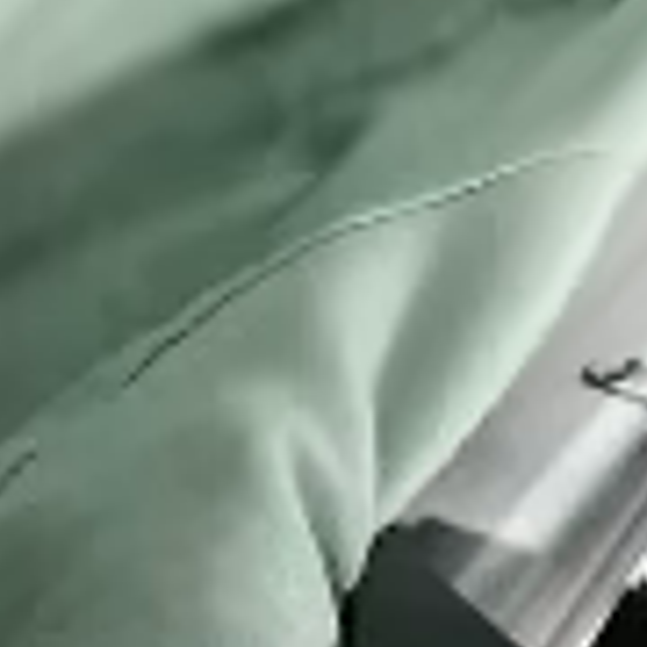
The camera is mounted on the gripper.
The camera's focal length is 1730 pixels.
What's the distance between pixel x=449, y=514 and pixel x=600, y=442 (cm)? No need to be exact.
15
What's the distance between pixel x=549, y=434 and pixel x=528, y=492 (cm)? No need to be exact.
4
what is distance of pixel x=549, y=434 to the camera
(in cm) No need to be exact.
72
I need to know: is pixel x=449, y=514 nearer the camera than pixel x=600, y=442 is?
Yes.
Depth to pixel x=528, y=492, please. (in cm) No need to be exact.
69
